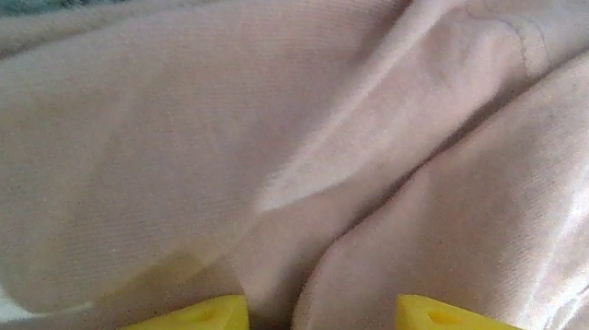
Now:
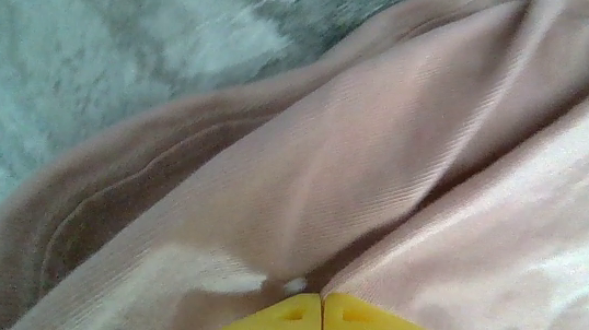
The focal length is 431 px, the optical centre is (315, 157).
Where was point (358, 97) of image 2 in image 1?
[128, 120]
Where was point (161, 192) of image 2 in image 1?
out of view
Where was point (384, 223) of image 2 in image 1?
[184, 291]
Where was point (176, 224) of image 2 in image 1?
out of view
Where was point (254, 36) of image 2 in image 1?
out of view
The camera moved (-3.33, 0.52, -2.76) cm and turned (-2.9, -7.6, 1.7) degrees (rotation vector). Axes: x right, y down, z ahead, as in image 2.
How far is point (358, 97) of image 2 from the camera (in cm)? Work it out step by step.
Same point in image 1: (128, 120)
Lens distortion: small
Corrected for the turn = (128, 120) rotated by (2.9, 7.6, -1.7) degrees = (191, 105)
Parallax in x = 191 − 358 = -167 px
Pixels from centre = 191 − 315 = -124 px
Depth = (focal length × move right − pixels from centre × move ahead) ÷ parallax = (431 × (-3.33) − (-124) × (-2.76)) ÷ (-167) = (-1435.23 − 342.24) ÷ (-167) = -1777.47 ÷ (-167) = 10.6 cm
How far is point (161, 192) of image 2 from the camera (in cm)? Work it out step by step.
Same point in image 1: out of view, so can't triangulate
Depth by eye ≈ 8.9 cm
